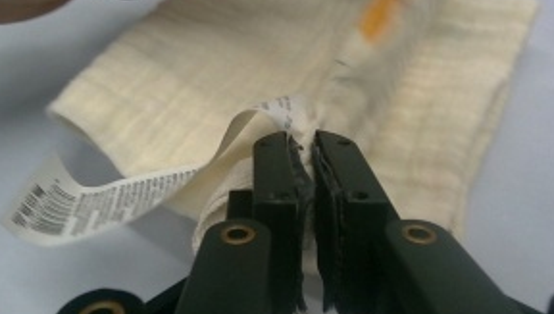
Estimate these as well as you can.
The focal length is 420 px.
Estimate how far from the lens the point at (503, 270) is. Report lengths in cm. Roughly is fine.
Approximately 13 centimetres.

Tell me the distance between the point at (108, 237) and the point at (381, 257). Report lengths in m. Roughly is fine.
Approximately 0.11 metres.

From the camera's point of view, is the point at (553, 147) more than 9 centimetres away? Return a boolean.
True

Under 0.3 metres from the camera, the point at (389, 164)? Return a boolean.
True

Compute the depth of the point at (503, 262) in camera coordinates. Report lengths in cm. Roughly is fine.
Approximately 13 centimetres.

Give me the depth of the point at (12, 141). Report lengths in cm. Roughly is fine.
Approximately 18 centimetres.

